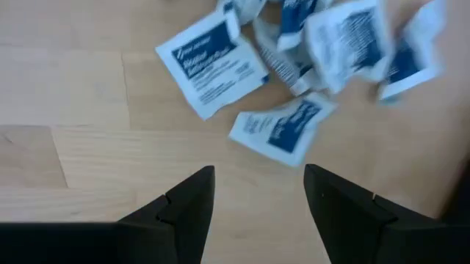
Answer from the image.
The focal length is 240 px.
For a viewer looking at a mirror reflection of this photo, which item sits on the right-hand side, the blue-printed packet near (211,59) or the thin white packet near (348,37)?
the blue-printed packet
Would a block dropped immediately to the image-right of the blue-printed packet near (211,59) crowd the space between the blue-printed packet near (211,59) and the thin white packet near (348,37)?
yes
